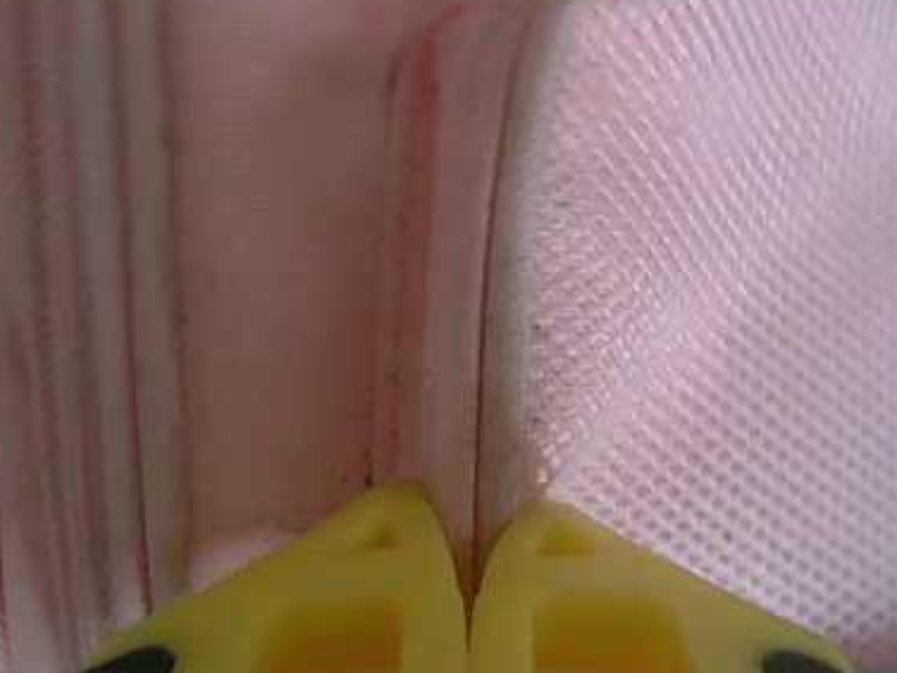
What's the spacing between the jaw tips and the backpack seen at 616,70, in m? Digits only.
0.049

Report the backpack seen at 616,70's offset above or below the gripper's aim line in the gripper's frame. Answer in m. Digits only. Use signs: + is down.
-0.043

